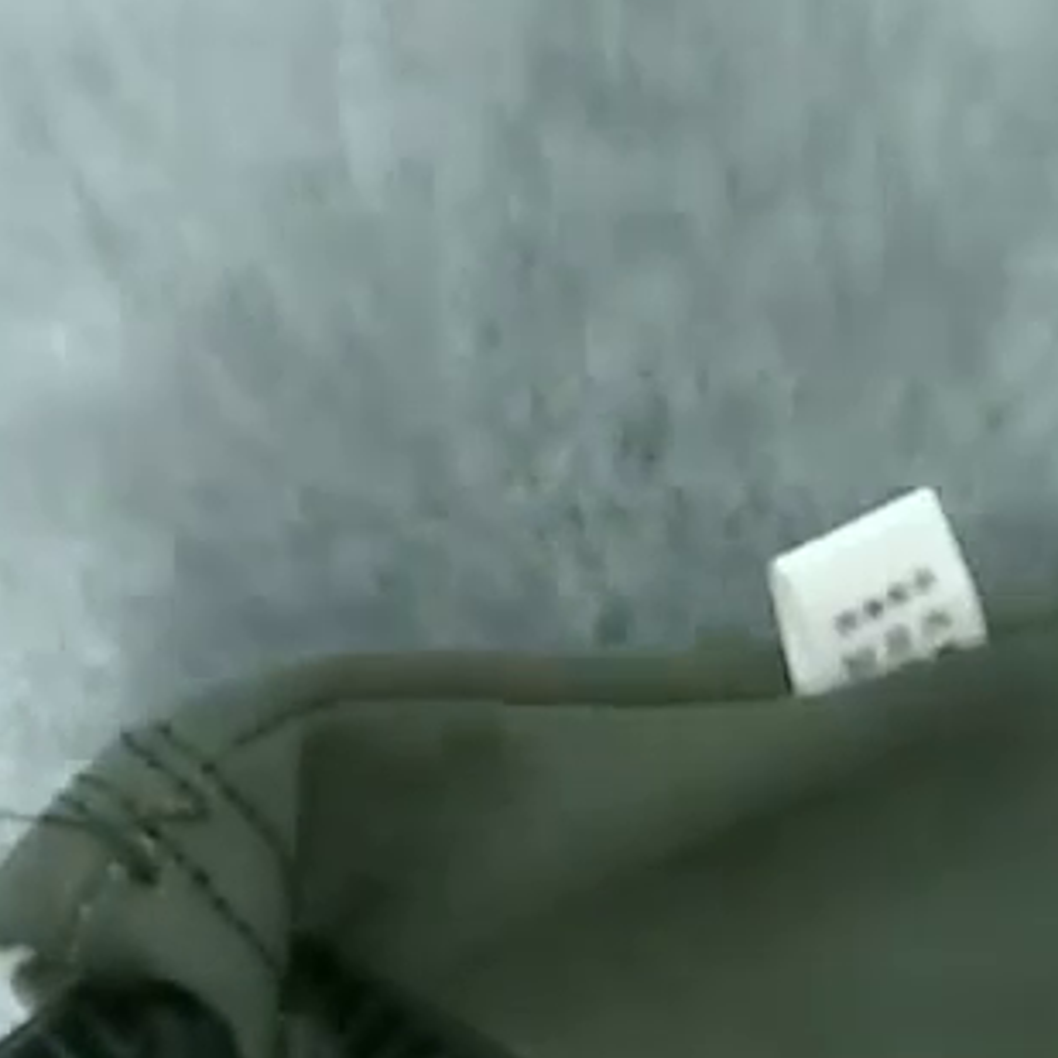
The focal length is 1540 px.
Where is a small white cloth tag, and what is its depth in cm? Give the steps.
Position in the image: (878, 594)
Edges: (778, 620), (964, 562)
Size in the image = √((964 - 778)² + (620 - 562)²) = 195 px
Actual size ≈ 1.7 cm
Depth = focal length · actual size / size in the image = 1540 · 1.7 / 195 = 13.4 cm
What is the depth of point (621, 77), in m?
0.13
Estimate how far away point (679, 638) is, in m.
0.14
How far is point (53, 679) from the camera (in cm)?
14.7
